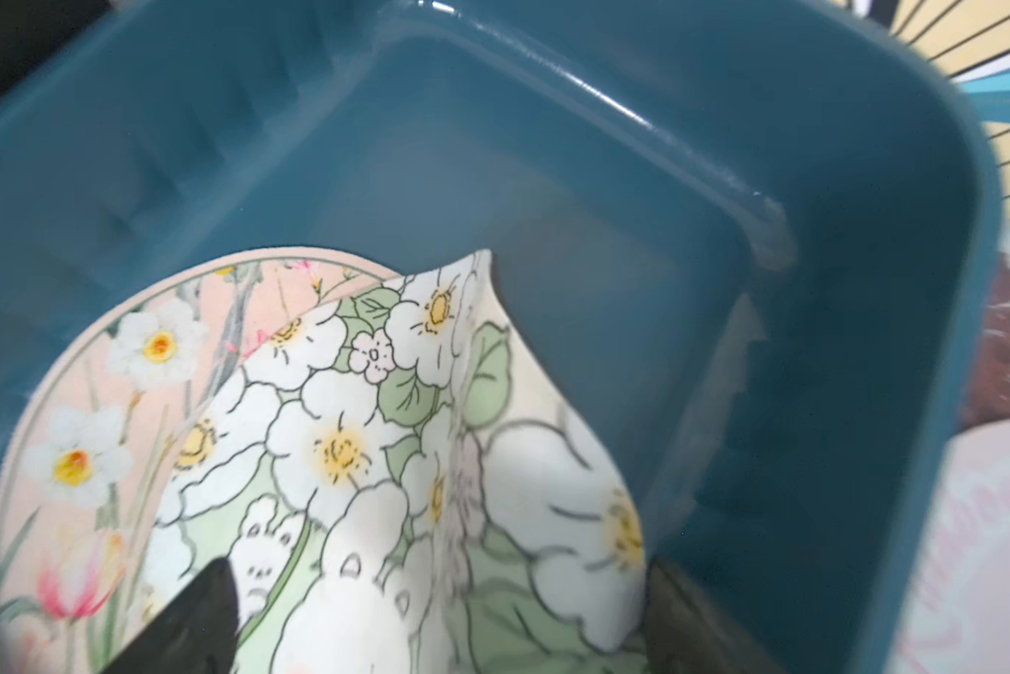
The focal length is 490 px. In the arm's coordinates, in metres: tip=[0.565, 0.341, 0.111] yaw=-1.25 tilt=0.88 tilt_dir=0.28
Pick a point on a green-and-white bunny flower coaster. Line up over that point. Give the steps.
Green-and-white bunny flower coaster: at (354, 445)
Spot straight below the gripper: (424, 562)
Gap right in the image: about -0.024 m
Gap up in the image: about 0.032 m
Image right, in the arm's axes = (cos(yaw), sin(yaw)) = (cos(-1.25), sin(-1.25)) = (0.315, -0.949)
Image up, in the arm's axes = (-sin(yaw), cos(yaw)) = (0.949, 0.315)
Move = gap right * image right + gap up * image up = -0.024 * (0.315, -0.949) + 0.032 * (0.949, 0.315) = (0.023, 0.033) m
New position = tip + move = (0.565, 0.341) + (0.023, 0.033) = (0.588, 0.374) m
Distance to move = sqrt(0.023^2 + 0.033^2) = 0.040 m
Lined up to begin with (within 0.02 m)? 0.040 >= 0.02, so no
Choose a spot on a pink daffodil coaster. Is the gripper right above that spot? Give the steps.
Pink daffodil coaster: at (95, 414)
Spot straight below the gripper: (424, 562)
Gap right in the image: about -0.117 m
Gap up in the image: about 0.042 m
Image right, in the arm's axes = (cos(yaw), sin(yaw)) = (cos(-1.25), sin(-1.25)) = (0.315, -0.949)
Image up, in the arm's axes = (-sin(yaw), cos(yaw)) = (0.949, 0.315)
Move = gap right * image right + gap up * image up = -0.117 * (0.315, -0.949) + 0.042 * (0.949, 0.315) = (0.003, 0.124) m
New position = tip + move = (0.565, 0.341) + (0.003, 0.124) = (0.568, 0.465) m
Distance to move = sqrt(0.003^2 + 0.124^2) = 0.124 m
Lined up (within 0.02 m)? 0.124 >= 0.02, so no
